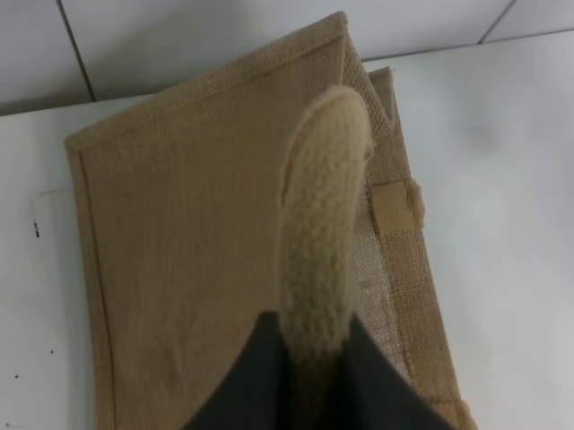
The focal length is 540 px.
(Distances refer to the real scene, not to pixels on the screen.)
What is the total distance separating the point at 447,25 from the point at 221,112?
273 millimetres

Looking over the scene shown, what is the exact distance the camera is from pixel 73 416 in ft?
1.477

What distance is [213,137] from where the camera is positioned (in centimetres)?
42.5

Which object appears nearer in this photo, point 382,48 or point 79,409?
point 79,409

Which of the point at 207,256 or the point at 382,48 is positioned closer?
the point at 207,256

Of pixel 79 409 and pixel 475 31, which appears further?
pixel 475 31

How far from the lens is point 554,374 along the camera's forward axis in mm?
518

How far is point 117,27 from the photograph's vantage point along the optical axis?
45.1 cm

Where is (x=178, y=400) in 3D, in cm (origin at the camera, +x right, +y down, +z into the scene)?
(-8.4, 14.8, 43.1)

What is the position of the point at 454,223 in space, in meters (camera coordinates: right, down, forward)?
(0.165, 0.011, 0.539)

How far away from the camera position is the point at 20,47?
1.476ft

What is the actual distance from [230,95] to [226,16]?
0.093m

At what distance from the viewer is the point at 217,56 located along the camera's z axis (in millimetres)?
522

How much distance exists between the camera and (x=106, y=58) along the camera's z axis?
489mm

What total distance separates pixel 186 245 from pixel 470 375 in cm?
28.4

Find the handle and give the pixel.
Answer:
(322, 225)

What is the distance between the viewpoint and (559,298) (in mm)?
539

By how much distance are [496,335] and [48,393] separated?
39.9 cm
